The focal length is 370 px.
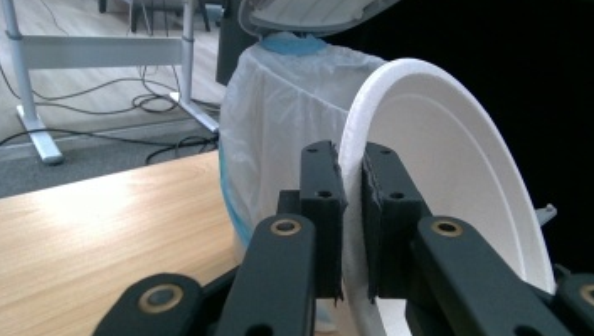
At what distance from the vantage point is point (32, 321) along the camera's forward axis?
0.334 metres

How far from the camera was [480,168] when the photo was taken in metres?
0.206

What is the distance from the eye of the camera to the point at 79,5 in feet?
11.966

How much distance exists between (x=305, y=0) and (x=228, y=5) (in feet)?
6.832

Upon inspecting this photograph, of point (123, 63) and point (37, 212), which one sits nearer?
point (37, 212)

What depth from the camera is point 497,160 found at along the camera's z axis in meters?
0.203

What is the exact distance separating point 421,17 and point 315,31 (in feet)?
3.355

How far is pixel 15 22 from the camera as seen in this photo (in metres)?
1.567

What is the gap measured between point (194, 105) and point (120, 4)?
2277 mm

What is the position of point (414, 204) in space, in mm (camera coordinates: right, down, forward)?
(27, 8, 82)

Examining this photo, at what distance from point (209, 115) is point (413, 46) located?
132.1cm

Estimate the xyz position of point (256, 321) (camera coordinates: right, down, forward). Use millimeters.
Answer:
(-6, 22, 52)

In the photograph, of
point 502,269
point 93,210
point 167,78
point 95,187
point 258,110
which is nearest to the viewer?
point 502,269

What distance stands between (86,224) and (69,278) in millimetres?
82

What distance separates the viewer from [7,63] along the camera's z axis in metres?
2.261

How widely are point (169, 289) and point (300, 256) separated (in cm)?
2.3

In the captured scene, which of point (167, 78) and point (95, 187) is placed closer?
point (95, 187)

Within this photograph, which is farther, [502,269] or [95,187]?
[95,187]

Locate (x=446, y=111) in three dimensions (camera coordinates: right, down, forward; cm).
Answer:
(8.3, -3.1, 19.7)

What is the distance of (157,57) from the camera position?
2.031m

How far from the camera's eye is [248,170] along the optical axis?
32.7cm

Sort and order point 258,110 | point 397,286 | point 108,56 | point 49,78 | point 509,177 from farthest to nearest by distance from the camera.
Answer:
point 49,78 > point 108,56 > point 258,110 > point 509,177 > point 397,286

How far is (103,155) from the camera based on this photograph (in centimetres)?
168.5
